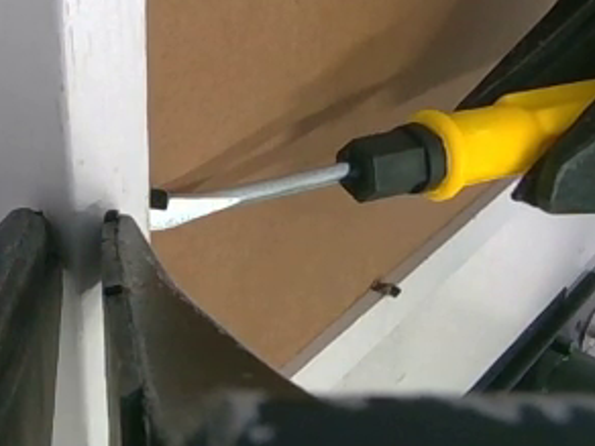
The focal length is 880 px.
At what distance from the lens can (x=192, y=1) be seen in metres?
0.158

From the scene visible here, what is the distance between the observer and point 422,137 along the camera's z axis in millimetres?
191

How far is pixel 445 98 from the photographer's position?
0.263 meters

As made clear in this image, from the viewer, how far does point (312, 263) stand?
23.4cm

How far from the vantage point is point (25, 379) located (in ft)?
0.348

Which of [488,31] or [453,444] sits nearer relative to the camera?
[453,444]

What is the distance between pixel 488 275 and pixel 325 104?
237 mm

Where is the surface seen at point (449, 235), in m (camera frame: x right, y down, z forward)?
(0.047, 0.003, 0.304)

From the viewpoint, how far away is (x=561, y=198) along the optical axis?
0.677 ft

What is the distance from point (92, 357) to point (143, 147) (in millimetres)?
39

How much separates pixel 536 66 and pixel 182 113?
0.320ft

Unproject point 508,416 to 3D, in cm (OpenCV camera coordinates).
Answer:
(0.8, 0.7, 3.6)

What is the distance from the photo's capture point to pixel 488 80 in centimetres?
22.2

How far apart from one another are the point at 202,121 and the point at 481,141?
6.2 cm

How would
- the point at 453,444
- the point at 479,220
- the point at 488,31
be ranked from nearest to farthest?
1. the point at 453,444
2. the point at 488,31
3. the point at 479,220

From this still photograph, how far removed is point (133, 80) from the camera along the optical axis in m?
0.135

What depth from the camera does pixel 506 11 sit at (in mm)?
273

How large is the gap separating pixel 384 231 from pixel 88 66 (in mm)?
149

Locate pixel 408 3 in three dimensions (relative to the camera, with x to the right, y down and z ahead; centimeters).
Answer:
(2.6, -5.4, 22.2)

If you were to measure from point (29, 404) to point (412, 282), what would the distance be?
0.190 m

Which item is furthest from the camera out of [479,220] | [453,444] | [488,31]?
[479,220]
